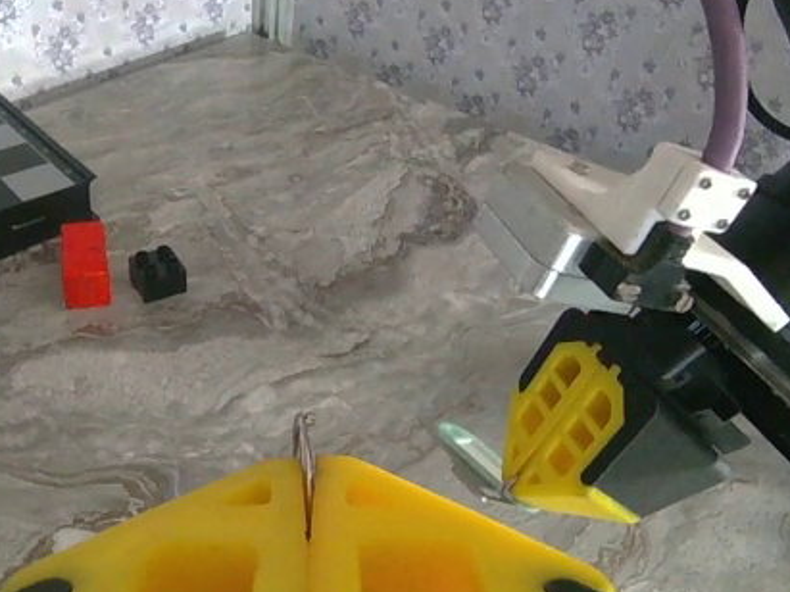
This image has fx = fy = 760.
Would the small black cube at pixel <158, 275> make it through a 0.8 in-wide passage? Answer yes or no.
Answer: No.
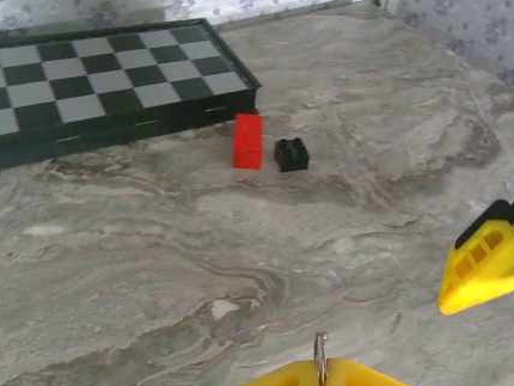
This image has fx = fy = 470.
Would the smaller cube at pixel <292, 158> make it through a 4 in-wide passage? Answer yes or no.
Answer: Yes.
